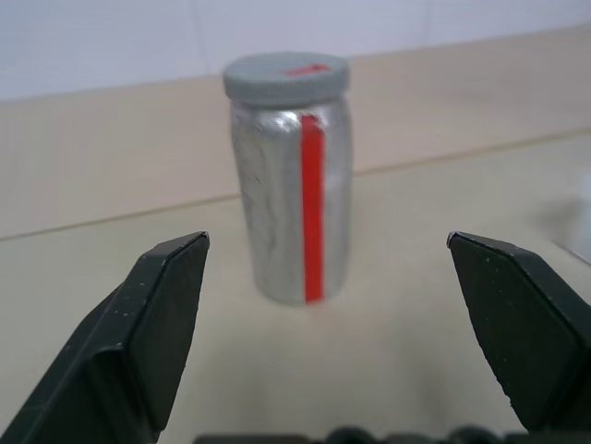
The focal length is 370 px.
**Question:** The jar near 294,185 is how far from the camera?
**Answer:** It's 14.2 cm away.

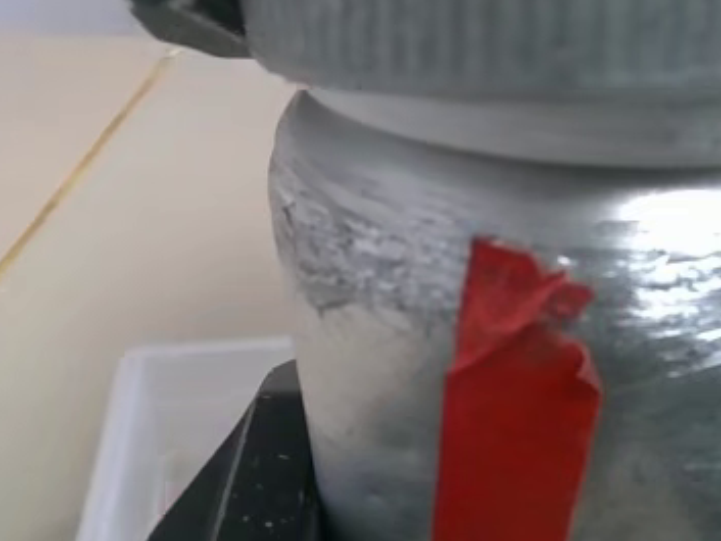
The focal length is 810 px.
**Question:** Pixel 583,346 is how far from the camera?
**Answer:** It's 5.2 cm away.

